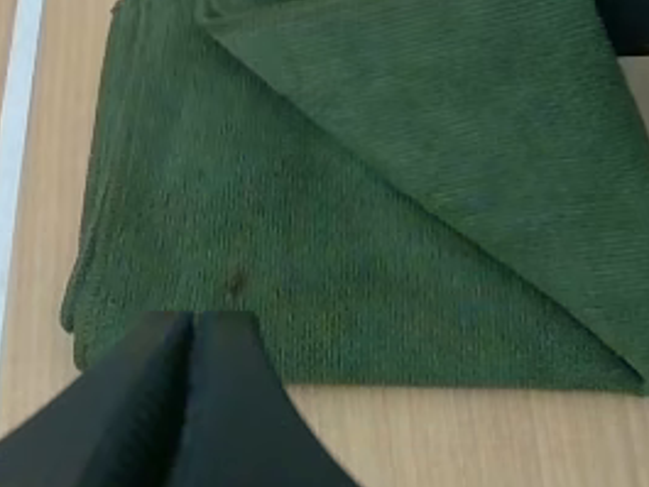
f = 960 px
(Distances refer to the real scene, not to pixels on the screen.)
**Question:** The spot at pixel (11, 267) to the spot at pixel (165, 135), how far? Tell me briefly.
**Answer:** It's about 0.078 meters.

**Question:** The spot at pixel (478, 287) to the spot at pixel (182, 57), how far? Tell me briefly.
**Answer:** It's about 0.151 meters.

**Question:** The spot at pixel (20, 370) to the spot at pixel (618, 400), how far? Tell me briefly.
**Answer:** It's about 0.212 meters.

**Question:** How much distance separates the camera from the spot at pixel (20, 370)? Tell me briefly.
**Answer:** That's 0.355 meters.

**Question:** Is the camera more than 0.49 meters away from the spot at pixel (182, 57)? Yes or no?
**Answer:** No.

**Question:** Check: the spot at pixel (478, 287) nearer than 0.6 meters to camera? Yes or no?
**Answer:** Yes.

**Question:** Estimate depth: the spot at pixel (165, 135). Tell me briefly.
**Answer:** I'd estimate 0.371 meters.

